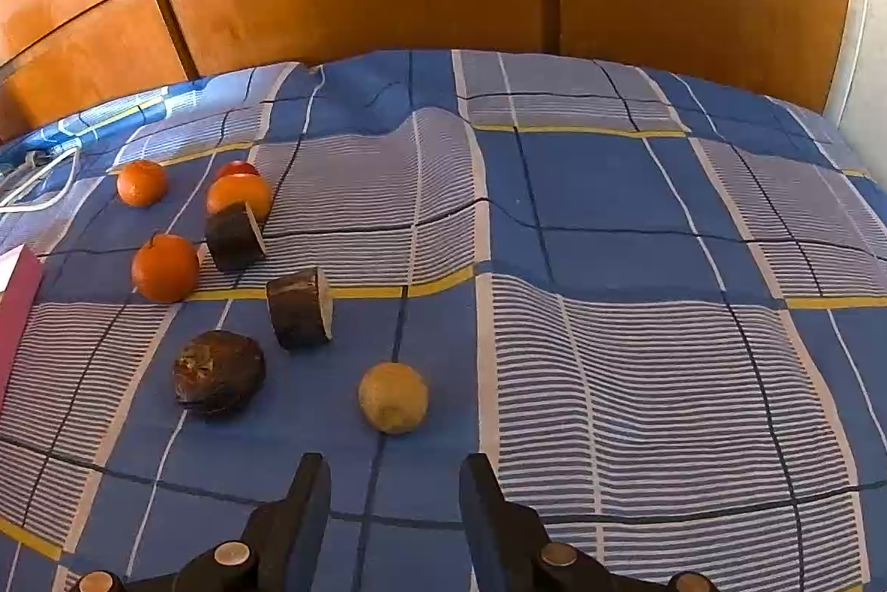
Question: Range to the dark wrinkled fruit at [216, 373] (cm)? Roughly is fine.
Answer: ~18cm

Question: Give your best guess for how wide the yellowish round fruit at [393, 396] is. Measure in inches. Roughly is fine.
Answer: ~1in

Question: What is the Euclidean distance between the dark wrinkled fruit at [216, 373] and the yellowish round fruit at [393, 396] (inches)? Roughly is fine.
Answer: ~3in

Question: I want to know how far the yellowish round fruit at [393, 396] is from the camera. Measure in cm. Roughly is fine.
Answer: ~16cm

